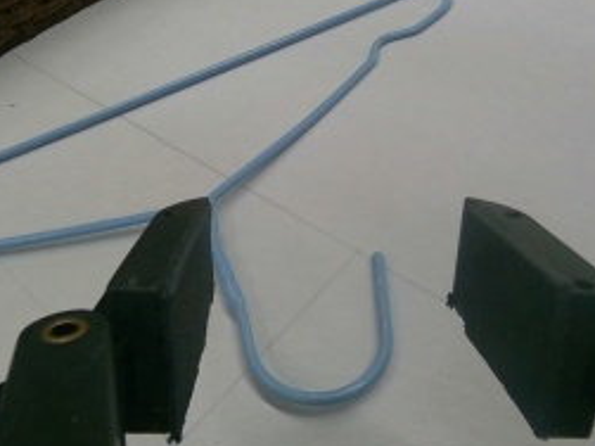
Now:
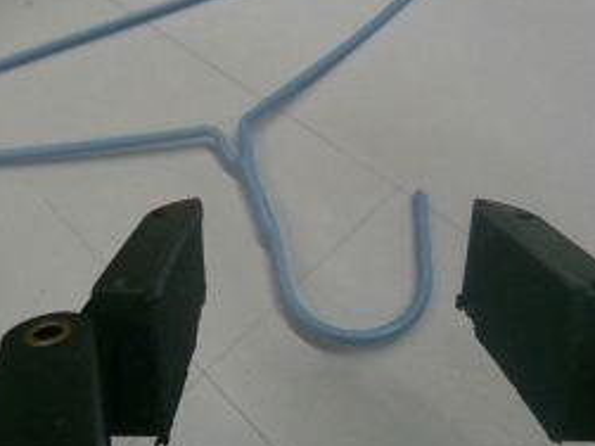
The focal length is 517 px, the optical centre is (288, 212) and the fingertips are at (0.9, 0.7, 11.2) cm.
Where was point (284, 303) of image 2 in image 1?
[251, 371]
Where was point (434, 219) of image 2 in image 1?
[393, 278]
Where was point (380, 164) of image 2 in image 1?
[339, 231]
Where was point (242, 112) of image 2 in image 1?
[209, 191]
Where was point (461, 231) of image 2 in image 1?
[418, 288]
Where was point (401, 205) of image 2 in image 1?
[361, 268]
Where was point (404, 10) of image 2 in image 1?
[356, 89]
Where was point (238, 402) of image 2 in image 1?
out of view
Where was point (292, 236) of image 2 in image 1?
[258, 305]
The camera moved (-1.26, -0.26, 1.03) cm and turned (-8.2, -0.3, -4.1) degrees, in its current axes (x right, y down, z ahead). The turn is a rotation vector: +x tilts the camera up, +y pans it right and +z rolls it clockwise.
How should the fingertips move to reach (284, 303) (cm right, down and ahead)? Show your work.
Same point in image 1: (251, 371)
Lens distortion: small
With the camera's turn undone = (251, 371) rotated by (8.2, 0.3, 4.1) degrees = (247, 290)
Shift in x = 247 - 284 = -37 px
Pixels from centre = 247 - 288 = -41 px
Depth = (focal length × move right - pixels from centre × move ahead) / shift = (517 × (-1.26) - (-41) × 1.03) / (-37) = (-651.42 - (-42.23)) / (-37) = -609.19 / (-37) = 16.5 cm
Right of the camera = (x - centre x) × depth / focal length = (284 - 288) × 16.5 / 517 = -0.1 cm
Down from the camera = (y - centre y) × depth / focal length = (303 - 212) × 16.5 / 517 = 2.9 cm
From the fingertips = (right, down, depth) - fingertips = (-0.1, 2.9, 16.5) - (0.9, 0.7, 11.2) = (-1.0, 2.2, 5.3) cm
Between the fingers? no
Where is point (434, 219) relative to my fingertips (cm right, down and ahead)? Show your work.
Same point in image 1: (393, 278)
Lens distortion: small
With the camera's turn undone = (393, 278) rotated by (8.2, 0.3, 4.1) degrees = (393, 211)
Shift in x = 393 - 434 = -41 px
Pixels from centre = 393 - 288 = 105 px
Depth = (focal length × move right - pixels from centre × move ahead) / shift = (517 × (-1.26) - 105 × 1.03) / (-41) = (-651.42 - 108.15) / (-41) = -759.57 / (-41) = 18.5 cm
Right of the camera = (x - centre x) × depth / focal length = (434 - 288) × 18.5 / 517 = 5.2 cm
Down from the camera = (y - centre y) × depth / focal length = (219 - 212) × 18.5 / 517 = 0.3 cm
From the fingertips = (right, down, depth) - fingertips = (5.2, 0.3, 18.5) - (0.9, 0.7, 11.2) = (4.3, -0.4, 7.3) cm
Between the fingers? no
